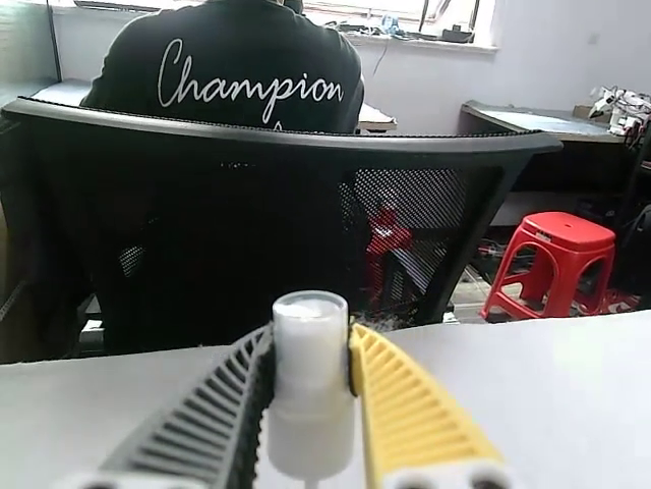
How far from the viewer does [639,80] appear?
2454mm

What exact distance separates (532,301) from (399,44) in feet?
4.40

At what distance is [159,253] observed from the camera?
1.714 feet

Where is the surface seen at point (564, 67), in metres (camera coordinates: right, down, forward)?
(1.228, -0.923, 2.387)

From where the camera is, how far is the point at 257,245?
1.742 ft

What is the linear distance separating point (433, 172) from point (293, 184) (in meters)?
0.15

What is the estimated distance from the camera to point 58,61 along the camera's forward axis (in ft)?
6.61

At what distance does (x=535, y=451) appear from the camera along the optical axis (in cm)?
33.4

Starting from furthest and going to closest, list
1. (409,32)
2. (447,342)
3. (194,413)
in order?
(409,32) > (447,342) > (194,413)

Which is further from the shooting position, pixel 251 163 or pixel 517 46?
pixel 517 46

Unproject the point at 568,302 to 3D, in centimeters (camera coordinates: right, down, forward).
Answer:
(82.5, 19.0, 157.7)

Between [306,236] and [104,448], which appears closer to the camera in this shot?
[104,448]

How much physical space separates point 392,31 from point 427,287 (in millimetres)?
1914

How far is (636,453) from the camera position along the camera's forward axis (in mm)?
336

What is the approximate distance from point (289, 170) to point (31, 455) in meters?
0.31

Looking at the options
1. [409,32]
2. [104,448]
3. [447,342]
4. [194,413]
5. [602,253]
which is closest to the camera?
[194,413]

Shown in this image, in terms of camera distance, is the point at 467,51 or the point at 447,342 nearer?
the point at 447,342

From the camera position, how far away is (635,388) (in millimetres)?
401

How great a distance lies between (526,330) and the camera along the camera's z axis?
1.539 ft

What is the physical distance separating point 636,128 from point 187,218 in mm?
1957

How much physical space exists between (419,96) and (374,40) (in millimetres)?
351

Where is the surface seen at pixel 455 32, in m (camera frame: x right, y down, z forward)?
(0.627, -1.044, 2.254)

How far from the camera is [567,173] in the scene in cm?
227.1
